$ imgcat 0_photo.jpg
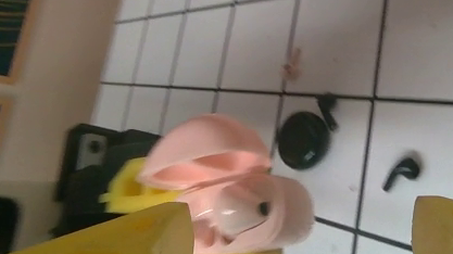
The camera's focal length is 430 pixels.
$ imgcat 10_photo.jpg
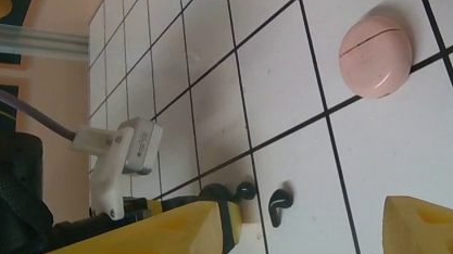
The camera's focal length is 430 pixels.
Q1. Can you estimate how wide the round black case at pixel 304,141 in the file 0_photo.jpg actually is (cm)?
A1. 4.9 centimeters

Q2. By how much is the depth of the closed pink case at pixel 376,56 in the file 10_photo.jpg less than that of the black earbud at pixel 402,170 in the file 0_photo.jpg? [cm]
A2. 4.7 centimeters

